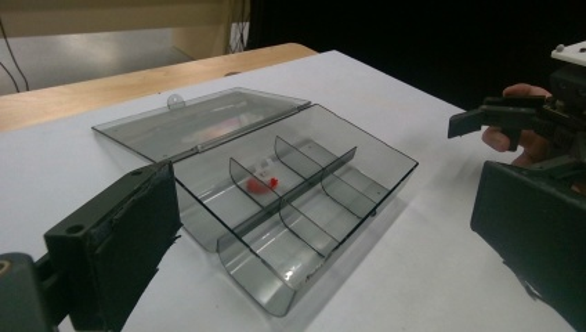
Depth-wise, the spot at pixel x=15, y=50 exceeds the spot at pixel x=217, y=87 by 128.1 centimeters.
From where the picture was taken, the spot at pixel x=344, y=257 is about 23.3 centimeters away.
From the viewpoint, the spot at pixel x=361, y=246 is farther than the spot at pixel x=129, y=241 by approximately 18.0 centimeters.
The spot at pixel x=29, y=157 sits 24.3 centimeters from the camera.
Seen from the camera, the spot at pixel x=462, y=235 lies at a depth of 27.9 centimeters.
